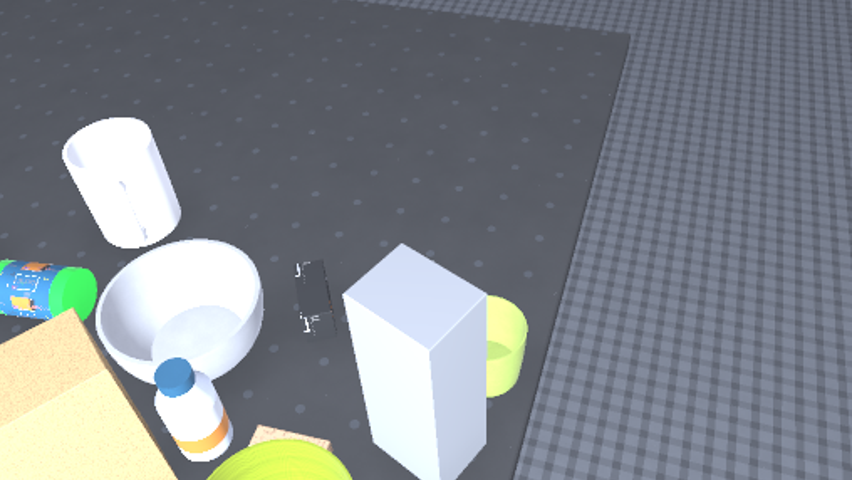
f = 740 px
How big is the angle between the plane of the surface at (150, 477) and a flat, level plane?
90 degrees
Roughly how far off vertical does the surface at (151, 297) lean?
25 degrees
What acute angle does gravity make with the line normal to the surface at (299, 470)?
83 degrees
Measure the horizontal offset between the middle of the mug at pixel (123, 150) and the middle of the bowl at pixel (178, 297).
21 cm
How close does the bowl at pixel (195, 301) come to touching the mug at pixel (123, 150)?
6 cm
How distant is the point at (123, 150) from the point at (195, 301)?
22 cm
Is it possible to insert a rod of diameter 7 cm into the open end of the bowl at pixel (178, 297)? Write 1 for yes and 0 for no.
1
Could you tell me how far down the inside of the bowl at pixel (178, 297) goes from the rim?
7 cm
